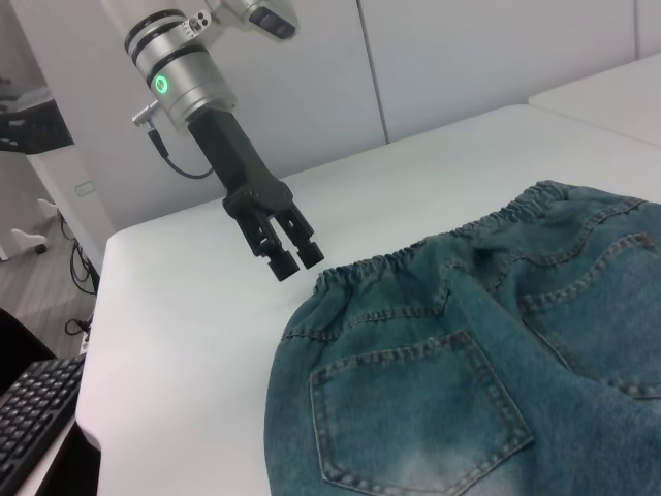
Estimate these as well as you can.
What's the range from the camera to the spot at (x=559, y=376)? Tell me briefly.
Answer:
Roughly 33.8 cm from the viewpoint.
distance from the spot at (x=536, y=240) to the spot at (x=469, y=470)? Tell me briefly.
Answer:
Straight line: 23.0 cm.
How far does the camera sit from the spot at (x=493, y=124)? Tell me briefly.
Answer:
Roughly 85.0 cm.
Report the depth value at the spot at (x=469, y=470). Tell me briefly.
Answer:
It's about 33.1 cm away.
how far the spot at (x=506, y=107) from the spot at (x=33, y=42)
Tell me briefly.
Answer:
Straight line: 62.3 cm.
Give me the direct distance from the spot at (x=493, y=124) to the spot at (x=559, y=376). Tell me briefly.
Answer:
They're about 57.2 cm apart.
